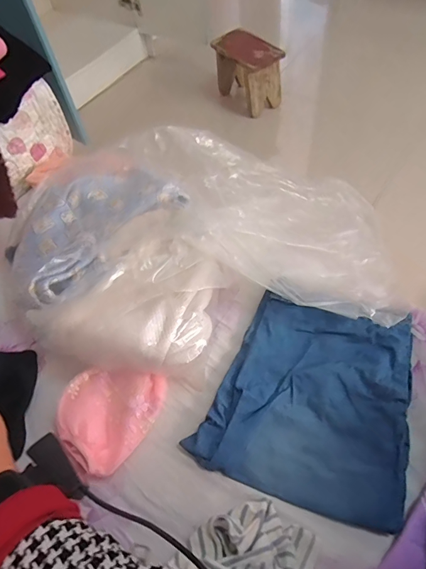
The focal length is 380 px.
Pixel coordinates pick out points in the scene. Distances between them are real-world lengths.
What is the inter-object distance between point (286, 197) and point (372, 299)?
0.989ft

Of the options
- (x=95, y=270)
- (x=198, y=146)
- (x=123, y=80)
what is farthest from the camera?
(x=123, y=80)

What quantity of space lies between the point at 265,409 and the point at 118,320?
0.743ft

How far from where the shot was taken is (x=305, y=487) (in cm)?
46.3

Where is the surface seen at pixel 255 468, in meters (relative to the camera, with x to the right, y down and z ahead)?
(0.053, 0.230, 0.474)

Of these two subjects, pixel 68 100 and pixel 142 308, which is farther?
pixel 68 100

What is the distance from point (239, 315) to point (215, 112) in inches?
46.73

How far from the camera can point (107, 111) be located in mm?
1828

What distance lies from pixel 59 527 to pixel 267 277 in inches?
15.10

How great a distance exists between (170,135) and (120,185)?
0.427 feet

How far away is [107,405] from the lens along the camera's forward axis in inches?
20.60

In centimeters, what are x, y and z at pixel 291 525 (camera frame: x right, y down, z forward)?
(9.2, 28.0, 44.1)

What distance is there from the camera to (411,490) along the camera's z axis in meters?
0.473

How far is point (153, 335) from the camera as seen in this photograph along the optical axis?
492 mm

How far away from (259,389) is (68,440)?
0.837 feet

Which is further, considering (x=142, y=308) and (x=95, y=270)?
(x=95, y=270)

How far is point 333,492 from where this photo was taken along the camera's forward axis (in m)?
0.458

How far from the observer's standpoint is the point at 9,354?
23.31 inches

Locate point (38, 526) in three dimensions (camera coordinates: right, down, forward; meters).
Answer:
(-0.146, 0.201, 0.316)

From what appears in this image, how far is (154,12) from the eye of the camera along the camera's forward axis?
5.085 feet

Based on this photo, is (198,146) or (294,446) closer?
(294,446)

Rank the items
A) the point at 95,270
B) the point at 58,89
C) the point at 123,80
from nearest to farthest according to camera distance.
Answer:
the point at 95,270, the point at 58,89, the point at 123,80

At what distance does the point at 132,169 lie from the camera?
0.690m
